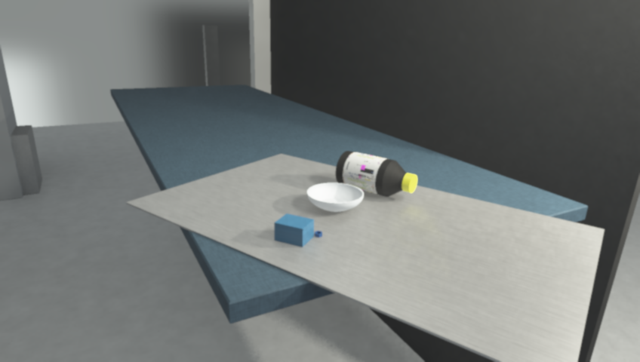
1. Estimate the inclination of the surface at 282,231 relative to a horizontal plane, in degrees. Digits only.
90
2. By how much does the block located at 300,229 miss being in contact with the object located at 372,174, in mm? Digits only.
171
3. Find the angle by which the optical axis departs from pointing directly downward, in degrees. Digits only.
71
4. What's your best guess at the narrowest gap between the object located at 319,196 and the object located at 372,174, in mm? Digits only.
25
